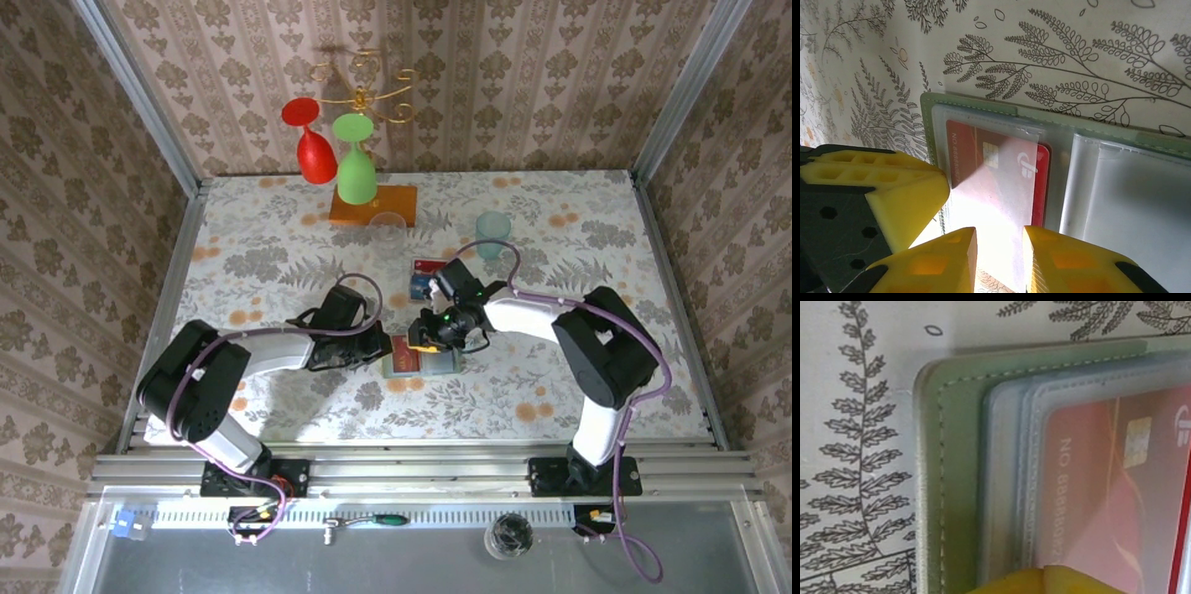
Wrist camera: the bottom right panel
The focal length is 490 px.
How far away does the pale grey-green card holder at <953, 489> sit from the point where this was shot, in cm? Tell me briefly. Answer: The range from the camera to the pale grey-green card holder at <953, 489> is 8.6cm.
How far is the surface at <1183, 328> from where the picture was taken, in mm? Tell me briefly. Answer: The z-distance from the camera to the surface at <1183, 328> is 120mm.
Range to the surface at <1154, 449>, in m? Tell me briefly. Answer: Measured from the camera, the surface at <1154, 449> is 0.114m away.
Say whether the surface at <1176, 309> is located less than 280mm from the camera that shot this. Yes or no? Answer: Yes
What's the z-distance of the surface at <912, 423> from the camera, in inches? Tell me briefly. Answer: The estimated depth of the surface at <912, 423> from the camera is 3.3in.
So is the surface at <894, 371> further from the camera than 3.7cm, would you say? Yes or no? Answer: Yes
